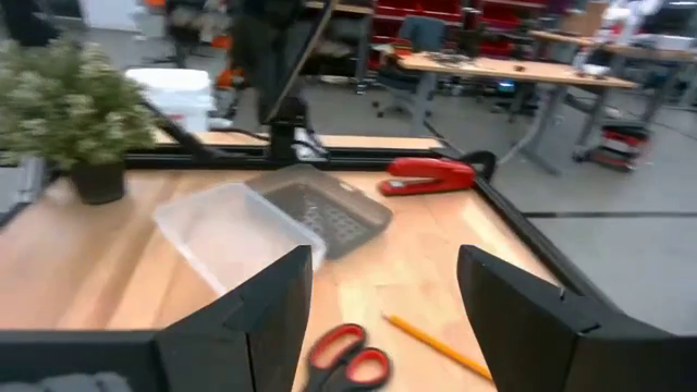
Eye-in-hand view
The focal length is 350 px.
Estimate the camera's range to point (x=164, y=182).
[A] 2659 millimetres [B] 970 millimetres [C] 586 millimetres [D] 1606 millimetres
C
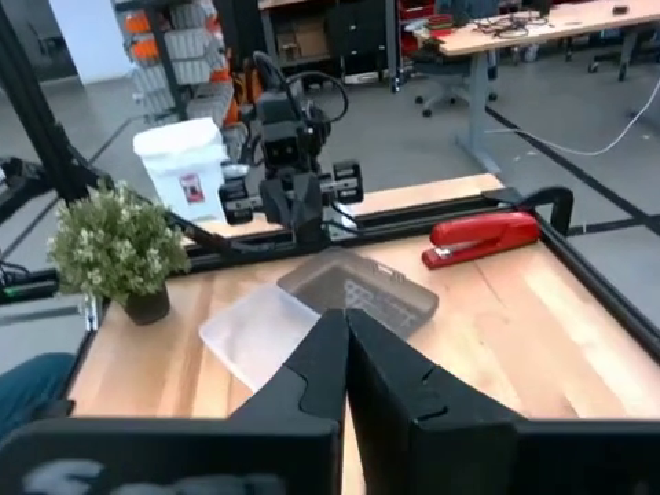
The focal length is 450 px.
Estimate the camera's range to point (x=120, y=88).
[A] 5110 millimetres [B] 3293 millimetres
A
